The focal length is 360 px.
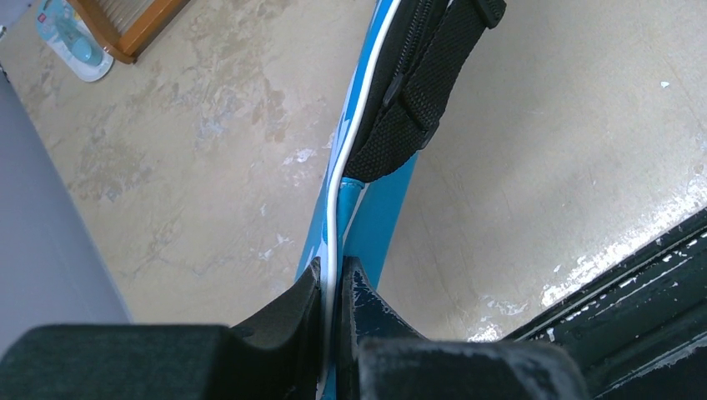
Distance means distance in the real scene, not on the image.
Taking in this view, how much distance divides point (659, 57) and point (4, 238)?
0.683m

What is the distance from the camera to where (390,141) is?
0.131m

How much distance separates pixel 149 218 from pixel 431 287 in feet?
1.110

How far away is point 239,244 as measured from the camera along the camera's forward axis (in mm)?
394

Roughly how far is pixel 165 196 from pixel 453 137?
33.6 cm

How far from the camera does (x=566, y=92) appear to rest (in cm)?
31.6

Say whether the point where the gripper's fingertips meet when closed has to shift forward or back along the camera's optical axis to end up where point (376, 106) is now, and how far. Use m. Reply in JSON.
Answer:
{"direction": "back", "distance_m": 0.019}

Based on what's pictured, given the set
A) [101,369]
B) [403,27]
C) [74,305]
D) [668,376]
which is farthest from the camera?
[74,305]

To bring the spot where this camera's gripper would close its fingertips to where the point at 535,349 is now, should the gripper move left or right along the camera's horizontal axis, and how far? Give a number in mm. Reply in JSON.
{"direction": "right", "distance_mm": 25}

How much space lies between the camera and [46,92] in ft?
1.598

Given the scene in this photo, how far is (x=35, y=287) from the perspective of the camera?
1.299ft

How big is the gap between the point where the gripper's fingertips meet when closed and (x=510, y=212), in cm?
22.8

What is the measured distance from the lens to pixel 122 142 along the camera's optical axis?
17.56 inches

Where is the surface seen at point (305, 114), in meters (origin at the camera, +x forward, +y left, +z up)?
(0.382, 0.057, 0.095)

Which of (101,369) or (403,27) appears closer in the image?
(101,369)

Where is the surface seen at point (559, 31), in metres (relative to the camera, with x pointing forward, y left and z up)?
(0.320, -0.182, 0.156)

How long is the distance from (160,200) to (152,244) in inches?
2.10

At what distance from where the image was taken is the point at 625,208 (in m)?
0.299

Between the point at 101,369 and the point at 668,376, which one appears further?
the point at 668,376

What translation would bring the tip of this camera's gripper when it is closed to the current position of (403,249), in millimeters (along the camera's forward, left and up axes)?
(198, -51, -20)

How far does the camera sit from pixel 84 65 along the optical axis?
46.3 cm

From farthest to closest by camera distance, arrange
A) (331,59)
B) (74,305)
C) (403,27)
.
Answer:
(74,305) > (331,59) > (403,27)

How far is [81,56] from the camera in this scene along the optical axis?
450 millimetres

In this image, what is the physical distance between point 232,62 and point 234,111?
0.057 meters

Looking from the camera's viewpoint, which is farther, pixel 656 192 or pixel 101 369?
pixel 656 192

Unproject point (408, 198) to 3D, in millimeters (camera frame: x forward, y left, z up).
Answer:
(348, -49, 5)

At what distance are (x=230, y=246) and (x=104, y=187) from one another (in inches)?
7.85
